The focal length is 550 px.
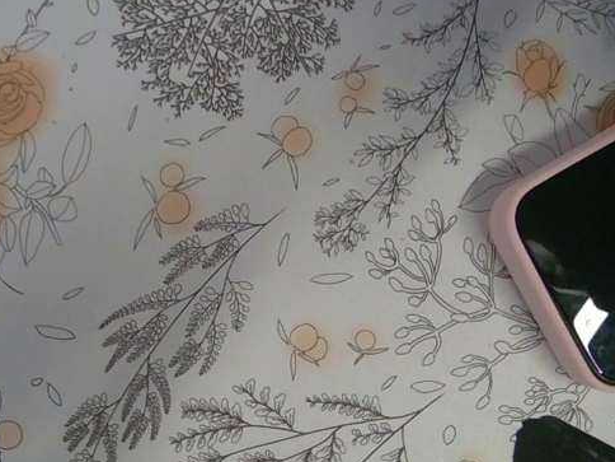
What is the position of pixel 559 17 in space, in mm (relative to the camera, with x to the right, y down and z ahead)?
(91, -77, 214)

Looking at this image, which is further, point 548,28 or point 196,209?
point 548,28

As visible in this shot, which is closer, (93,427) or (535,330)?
(93,427)

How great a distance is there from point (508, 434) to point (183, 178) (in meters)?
0.14

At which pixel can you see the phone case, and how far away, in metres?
(507, 219), 0.189 metres

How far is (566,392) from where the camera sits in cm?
19.5

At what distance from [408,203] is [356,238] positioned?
0.02 meters

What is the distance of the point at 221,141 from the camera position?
185 millimetres

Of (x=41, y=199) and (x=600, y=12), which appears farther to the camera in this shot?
(x=600, y=12)

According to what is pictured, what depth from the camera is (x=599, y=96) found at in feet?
0.70

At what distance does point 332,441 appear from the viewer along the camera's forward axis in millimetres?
178

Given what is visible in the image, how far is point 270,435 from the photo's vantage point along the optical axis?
0.17 metres

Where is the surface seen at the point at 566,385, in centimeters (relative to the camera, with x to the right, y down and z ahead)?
(8.7, 5.2, 19.5)

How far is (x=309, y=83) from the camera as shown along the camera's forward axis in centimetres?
19.3

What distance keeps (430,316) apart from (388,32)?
10.0 centimetres

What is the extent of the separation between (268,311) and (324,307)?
0.73 inches

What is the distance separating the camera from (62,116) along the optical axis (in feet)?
0.58

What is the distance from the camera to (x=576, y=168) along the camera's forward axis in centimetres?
19.2
